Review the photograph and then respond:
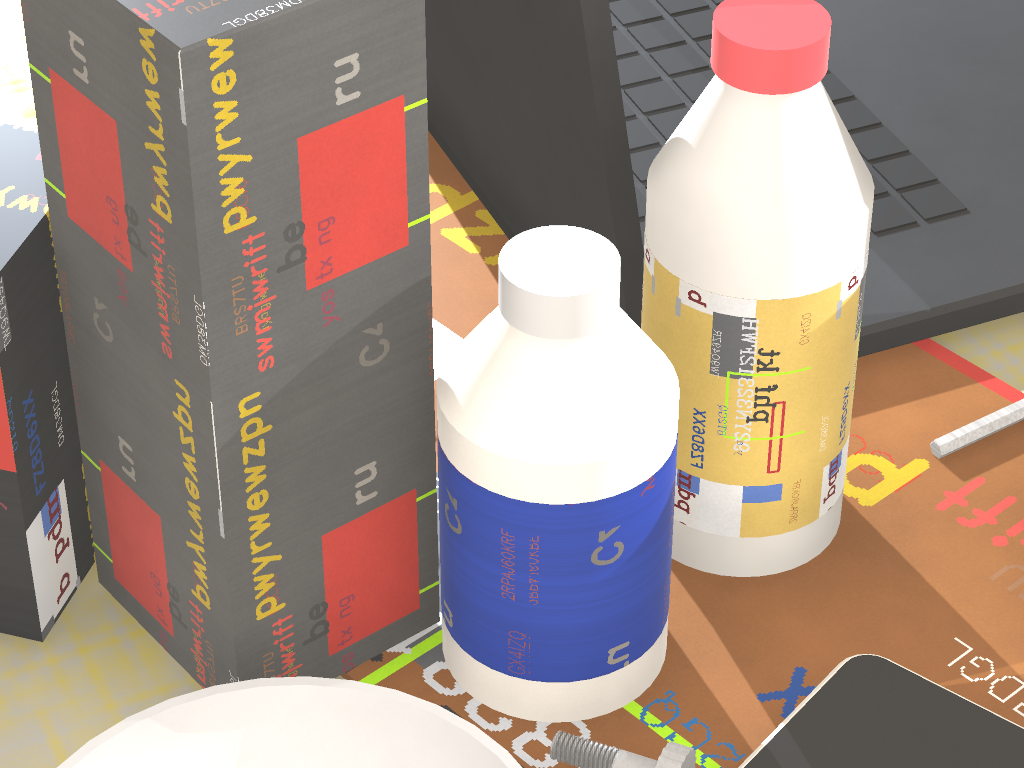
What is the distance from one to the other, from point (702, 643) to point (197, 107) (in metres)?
0.23

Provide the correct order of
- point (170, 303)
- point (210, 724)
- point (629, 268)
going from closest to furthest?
1. point (170, 303)
2. point (210, 724)
3. point (629, 268)

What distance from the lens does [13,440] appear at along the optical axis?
2.206 ft

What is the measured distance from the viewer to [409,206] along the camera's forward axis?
2.071 feet

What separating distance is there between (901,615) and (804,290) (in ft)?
0.35

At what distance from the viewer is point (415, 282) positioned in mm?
646

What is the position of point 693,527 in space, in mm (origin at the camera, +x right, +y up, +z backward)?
(51, -40, -731)

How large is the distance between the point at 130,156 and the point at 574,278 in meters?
0.11

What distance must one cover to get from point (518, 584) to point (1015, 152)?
0.31 m

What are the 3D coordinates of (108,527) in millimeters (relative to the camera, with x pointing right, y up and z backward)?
(-110, -39, -711)

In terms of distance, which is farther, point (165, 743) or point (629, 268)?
point (629, 268)

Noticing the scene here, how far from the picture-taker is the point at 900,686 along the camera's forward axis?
0.69 meters

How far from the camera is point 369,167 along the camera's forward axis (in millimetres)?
616

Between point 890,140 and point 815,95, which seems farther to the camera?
point 890,140

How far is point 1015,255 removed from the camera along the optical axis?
0.84 m

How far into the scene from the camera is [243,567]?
2.160 ft

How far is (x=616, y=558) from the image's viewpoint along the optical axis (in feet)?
2.17

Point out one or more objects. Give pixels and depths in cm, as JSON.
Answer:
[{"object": "bottle", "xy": [556, 488], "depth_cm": 64.2}]
